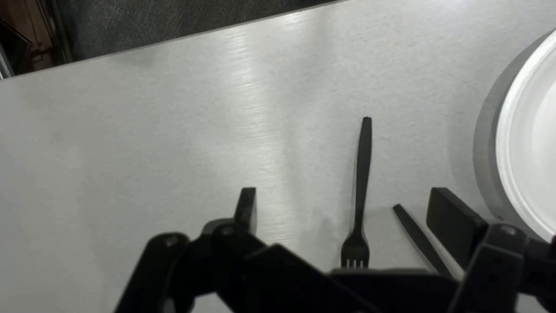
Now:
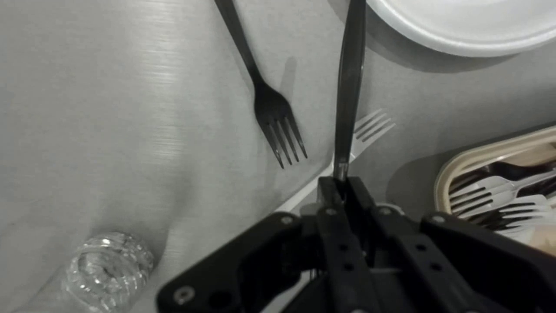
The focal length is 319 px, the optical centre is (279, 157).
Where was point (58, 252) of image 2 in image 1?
out of view
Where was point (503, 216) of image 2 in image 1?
out of view
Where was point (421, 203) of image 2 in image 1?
out of view
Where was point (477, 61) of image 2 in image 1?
out of view
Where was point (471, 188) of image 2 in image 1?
out of view
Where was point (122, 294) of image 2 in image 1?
out of view
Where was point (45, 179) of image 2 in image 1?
out of view
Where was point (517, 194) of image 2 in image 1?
out of view
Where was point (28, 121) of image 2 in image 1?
out of view
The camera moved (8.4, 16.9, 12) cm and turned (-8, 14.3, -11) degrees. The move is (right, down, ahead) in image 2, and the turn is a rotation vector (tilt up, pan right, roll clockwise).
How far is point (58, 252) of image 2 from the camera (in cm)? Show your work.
In image 1: out of view, so can't triangulate
Depth ~ 27.9 cm
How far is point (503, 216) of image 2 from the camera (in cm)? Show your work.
In image 1: out of view, so can't triangulate
Depth ~ 25.0 cm
